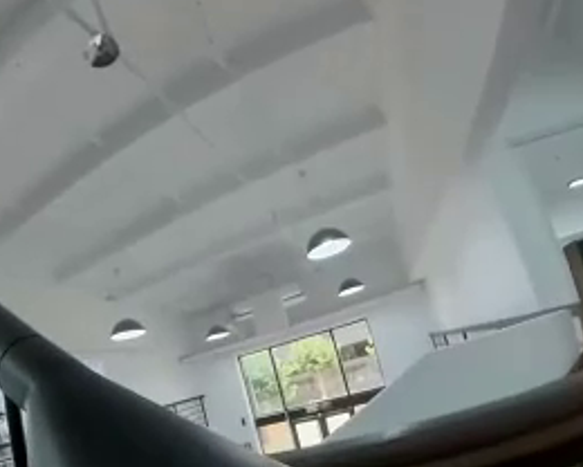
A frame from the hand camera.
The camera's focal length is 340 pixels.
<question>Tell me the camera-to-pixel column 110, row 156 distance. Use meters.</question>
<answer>Approx. 3.25 metres</answer>
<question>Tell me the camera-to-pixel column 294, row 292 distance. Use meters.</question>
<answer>Approx. 6.30 metres</answer>
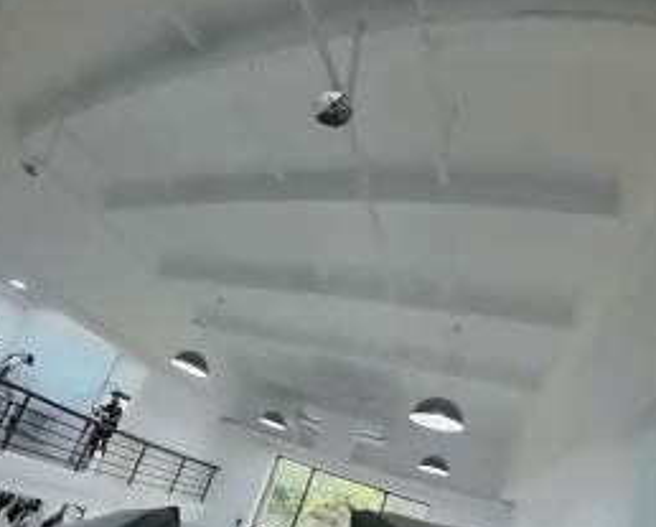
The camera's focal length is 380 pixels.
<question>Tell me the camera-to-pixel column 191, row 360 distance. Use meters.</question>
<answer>Approx. 4.57 metres</answer>
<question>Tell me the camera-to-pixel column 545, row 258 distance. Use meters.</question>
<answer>Approx. 3.27 metres</answer>
